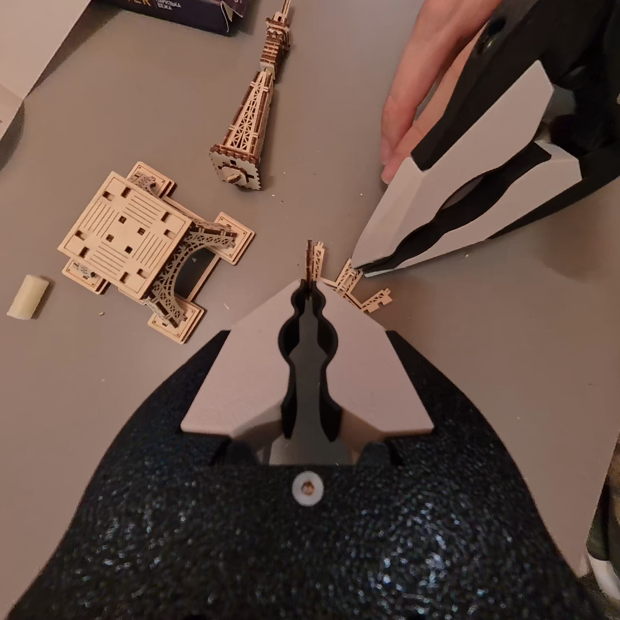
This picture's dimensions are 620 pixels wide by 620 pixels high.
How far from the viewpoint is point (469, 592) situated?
0.039m

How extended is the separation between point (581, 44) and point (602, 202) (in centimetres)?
16.8

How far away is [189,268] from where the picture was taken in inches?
6.49

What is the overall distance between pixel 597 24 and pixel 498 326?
14.6 centimetres

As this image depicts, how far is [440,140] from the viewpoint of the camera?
3.68 inches

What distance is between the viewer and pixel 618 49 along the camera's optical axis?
75 millimetres

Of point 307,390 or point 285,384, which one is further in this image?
point 307,390

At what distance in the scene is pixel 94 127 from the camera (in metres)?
0.164

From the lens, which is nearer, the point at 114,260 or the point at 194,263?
the point at 114,260

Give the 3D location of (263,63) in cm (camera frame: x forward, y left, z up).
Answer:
(16.0, 2.9, 15.2)

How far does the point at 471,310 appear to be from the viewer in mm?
176

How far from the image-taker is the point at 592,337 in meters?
0.180

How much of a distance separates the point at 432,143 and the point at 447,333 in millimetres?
119

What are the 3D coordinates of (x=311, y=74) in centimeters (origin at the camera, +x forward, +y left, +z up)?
(17.5, -0.1, 15.8)

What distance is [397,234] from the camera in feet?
0.414

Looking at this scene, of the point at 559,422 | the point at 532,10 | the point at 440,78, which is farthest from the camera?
the point at 559,422

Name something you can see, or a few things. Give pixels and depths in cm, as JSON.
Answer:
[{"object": "tower spire", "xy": [255, 110], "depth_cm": 15.3}, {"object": "grey table", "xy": [470, 335], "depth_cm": 17.5}, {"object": "dark box", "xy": [188, 13], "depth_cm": 16.2}, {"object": "pale cylinder", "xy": [26, 297], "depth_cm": 15.0}]

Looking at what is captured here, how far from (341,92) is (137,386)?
0.233m
